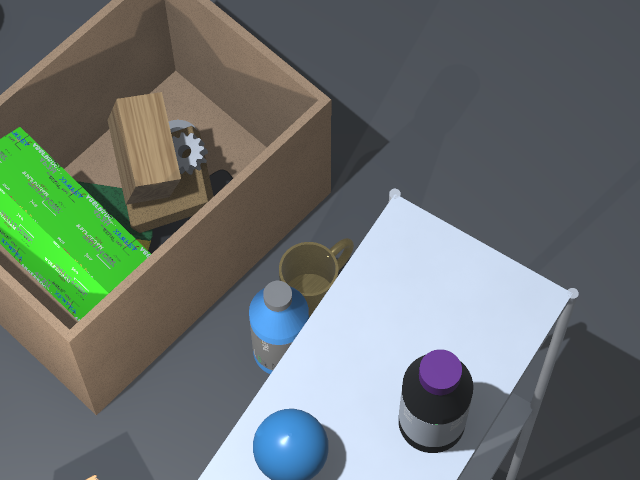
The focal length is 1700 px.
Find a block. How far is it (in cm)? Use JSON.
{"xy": [143, 148], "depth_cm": 181.6}
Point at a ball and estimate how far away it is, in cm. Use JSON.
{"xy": [290, 445], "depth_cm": 123.7}
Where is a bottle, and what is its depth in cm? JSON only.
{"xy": [275, 322], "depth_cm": 178.8}
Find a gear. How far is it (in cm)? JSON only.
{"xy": [194, 155], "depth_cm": 187.7}
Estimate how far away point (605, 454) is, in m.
1.862
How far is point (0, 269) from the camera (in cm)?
171.7
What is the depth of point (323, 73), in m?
2.068
